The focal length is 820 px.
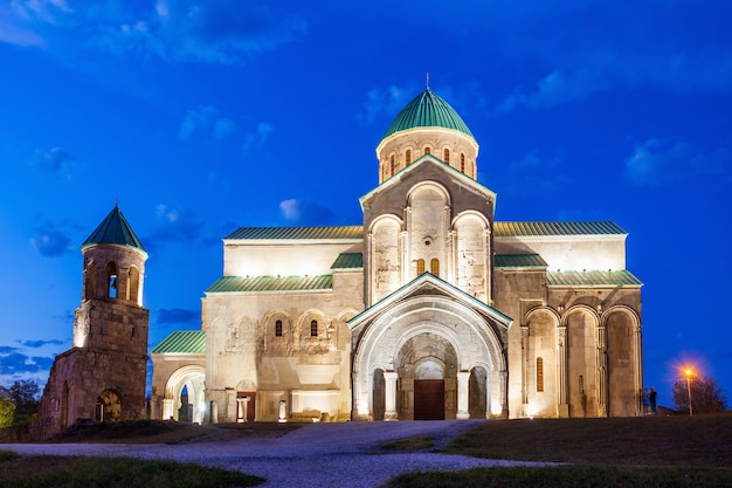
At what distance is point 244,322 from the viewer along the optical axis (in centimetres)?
4131

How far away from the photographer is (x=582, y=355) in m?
39.2

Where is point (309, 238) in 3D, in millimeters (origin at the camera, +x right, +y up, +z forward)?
(-3068, 316, 44188)

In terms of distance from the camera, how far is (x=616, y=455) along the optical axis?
811 inches

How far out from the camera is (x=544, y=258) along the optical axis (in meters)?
42.4

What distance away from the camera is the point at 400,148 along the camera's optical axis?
4481 cm

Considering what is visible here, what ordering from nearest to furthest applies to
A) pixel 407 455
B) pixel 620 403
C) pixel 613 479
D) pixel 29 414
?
pixel 613 479
pixel 407 455
pixel 620 403
pixel 29 414

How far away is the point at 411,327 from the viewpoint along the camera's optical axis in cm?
3462

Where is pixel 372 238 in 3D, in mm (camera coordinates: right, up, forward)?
(316, 287, 40125)

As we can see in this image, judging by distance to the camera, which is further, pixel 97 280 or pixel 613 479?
pixel 97 280

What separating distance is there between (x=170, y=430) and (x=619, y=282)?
877 inches

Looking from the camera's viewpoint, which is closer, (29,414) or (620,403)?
(620,403)

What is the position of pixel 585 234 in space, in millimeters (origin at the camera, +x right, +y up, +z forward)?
(11407, 487, 42500)

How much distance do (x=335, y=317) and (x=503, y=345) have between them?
9797mm

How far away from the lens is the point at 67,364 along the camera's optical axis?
37156 mm

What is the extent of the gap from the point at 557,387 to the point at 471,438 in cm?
1482

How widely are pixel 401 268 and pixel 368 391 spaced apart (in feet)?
23.6

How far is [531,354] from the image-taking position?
39031 mm

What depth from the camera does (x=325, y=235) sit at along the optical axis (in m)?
44.4

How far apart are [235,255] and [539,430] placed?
23.1 m

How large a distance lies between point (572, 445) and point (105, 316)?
77.2 feet

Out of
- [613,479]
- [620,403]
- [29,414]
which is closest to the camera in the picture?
[613,479]
